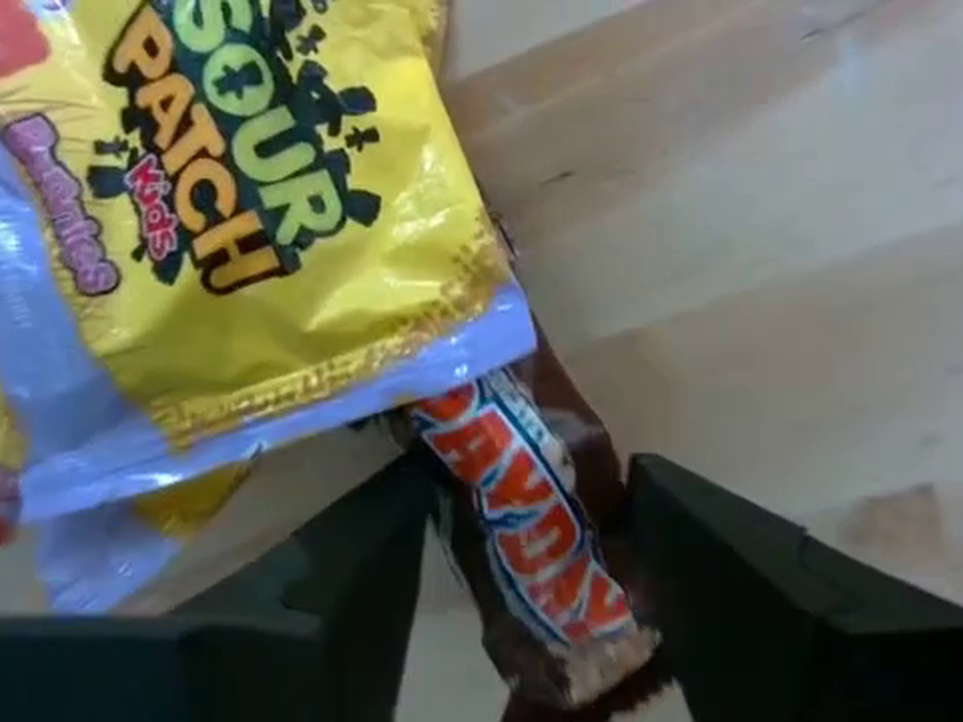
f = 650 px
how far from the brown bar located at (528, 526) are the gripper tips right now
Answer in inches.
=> 0.6 inches
